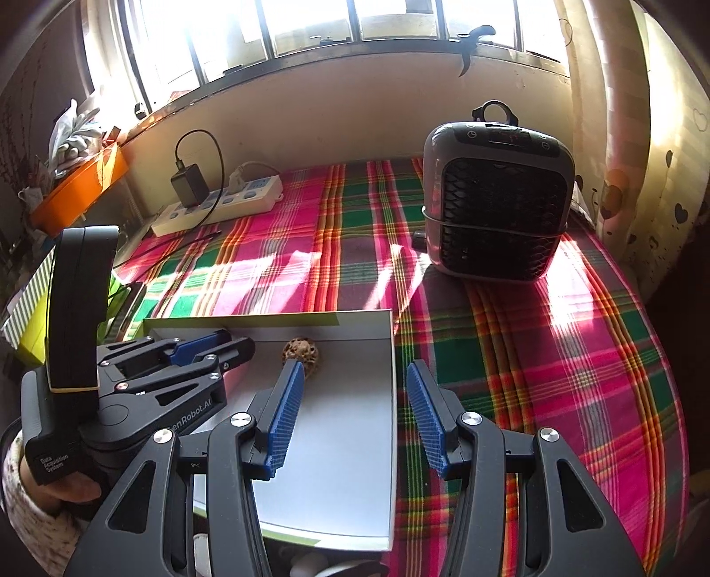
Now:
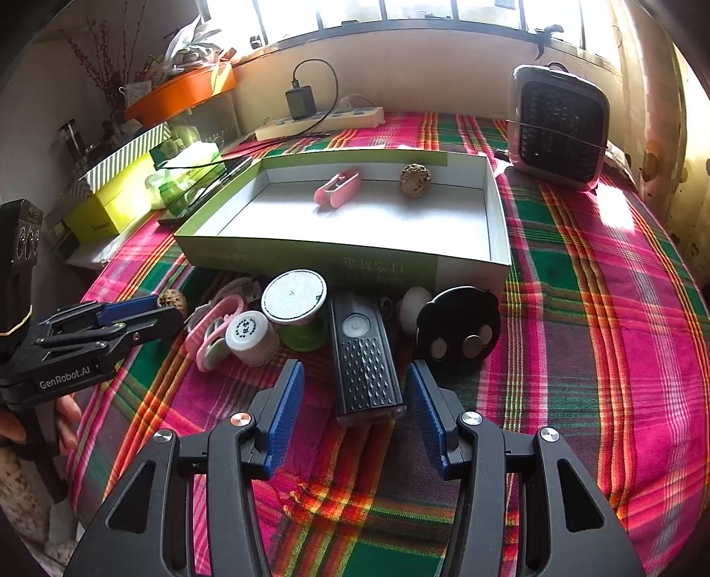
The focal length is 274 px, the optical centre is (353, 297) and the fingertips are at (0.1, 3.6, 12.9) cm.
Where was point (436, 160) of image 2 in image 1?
[326, 319]
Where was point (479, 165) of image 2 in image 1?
[382, 319]
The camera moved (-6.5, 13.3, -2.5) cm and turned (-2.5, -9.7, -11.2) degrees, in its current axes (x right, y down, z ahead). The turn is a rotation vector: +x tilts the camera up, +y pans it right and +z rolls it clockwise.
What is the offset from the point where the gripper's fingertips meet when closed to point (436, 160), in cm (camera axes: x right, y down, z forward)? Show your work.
In image 1: (326, 319)
Lens distortion: too large to triangulate
Estimated depth ~ 21.9 cm
Right of the camera ~ 7.6 cm
Down from the camera ~ -12.6 cm
Offset = (right, down, depth) - fingertips = (7.6, -12.6, 21.9) - (0.1, 3.6, 12.9) = (7.5, -16.2, 9.0) cm
Between the fingers? no
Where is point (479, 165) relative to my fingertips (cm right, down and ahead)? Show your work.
In image 1: (382, 319)
Lens distortion: too large to triangulate
Estimated depth ~ 20.6 cm
Right of the camera ~ 11.4 cm
Down from the camera ~ -11.8 cm
Offset = (right, down, depth) - fingertips = (11.4, -11.8, 20.6) - (0.1, 3.6, 12.9) = (11.3, -15.4, 7.7) cm
Between the fingers? no
